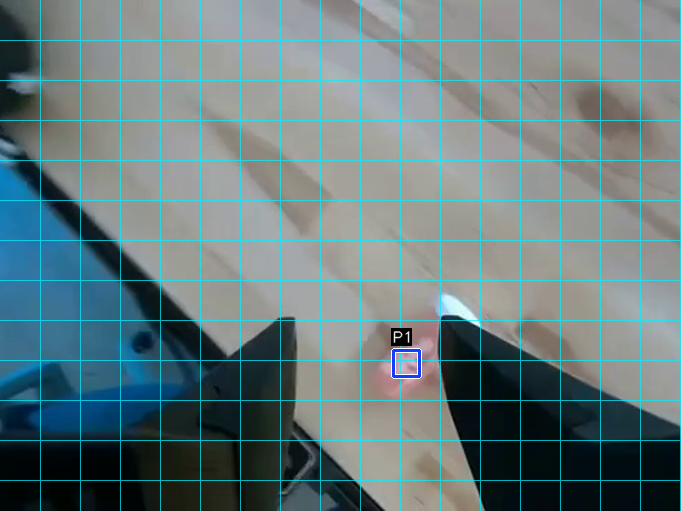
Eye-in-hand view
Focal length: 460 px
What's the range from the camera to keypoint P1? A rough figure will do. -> Roughly 261 mm from the viewpoint.
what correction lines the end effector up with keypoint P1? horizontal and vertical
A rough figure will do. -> Needs 32 mm right and 93 mm down to point at keypoint P1.
